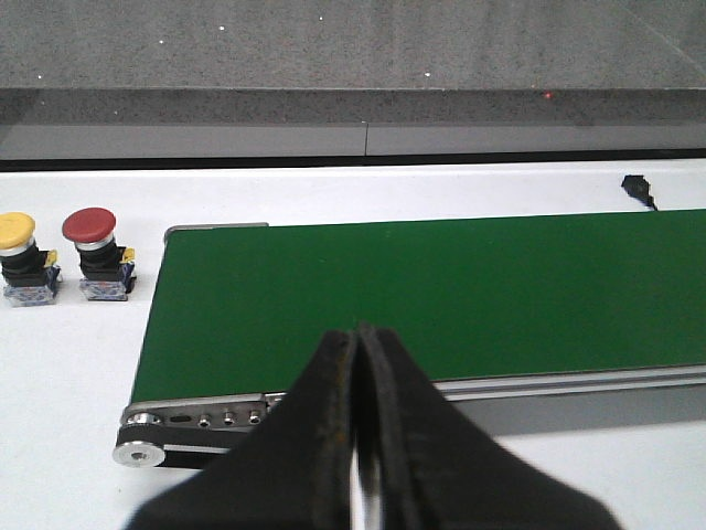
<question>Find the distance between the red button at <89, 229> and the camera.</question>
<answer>41.1 cm</answer>
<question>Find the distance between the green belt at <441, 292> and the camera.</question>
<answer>38.4 cm</answer>
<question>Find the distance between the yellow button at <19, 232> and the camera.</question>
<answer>40.6 cm</answer>
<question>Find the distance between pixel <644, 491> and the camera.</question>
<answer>35.0 cm</answer>
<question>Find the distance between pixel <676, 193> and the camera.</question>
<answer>59.8 cm</answer>
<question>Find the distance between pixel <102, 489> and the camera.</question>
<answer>34.2 cm</answer>
